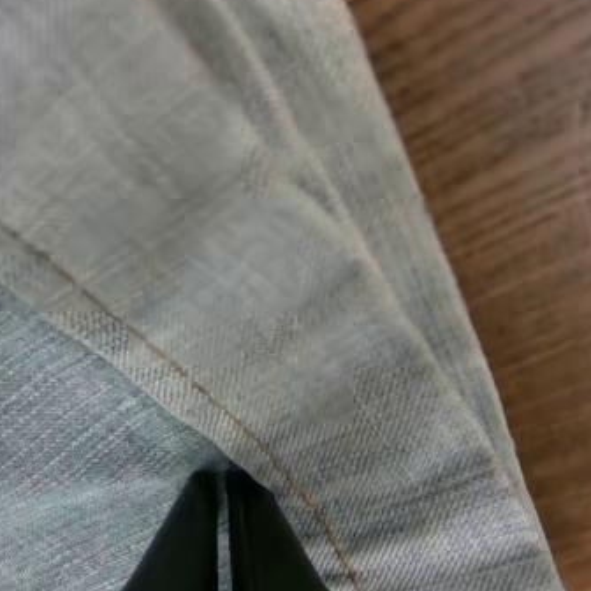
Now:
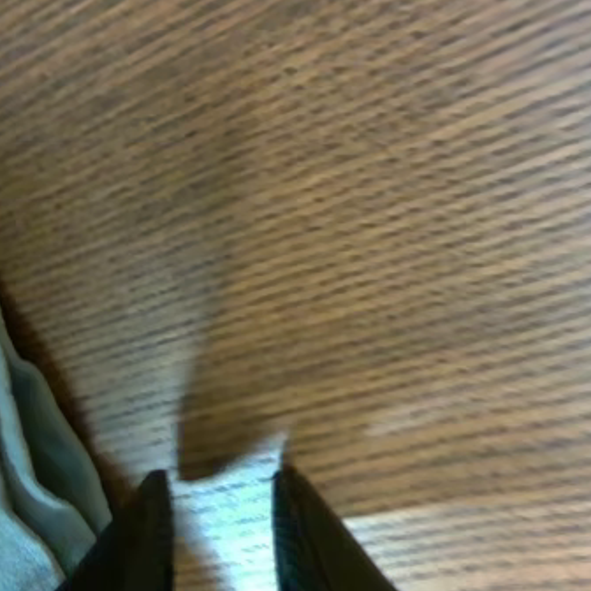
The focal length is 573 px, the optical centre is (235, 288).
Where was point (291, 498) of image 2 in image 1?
on the gripper
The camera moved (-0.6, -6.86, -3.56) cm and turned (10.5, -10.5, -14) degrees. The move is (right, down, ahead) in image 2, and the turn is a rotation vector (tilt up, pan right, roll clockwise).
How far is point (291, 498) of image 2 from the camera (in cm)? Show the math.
In image 1: it moves with the camera, so can't triangulate
Depth by eye ≈ 8.0 cm
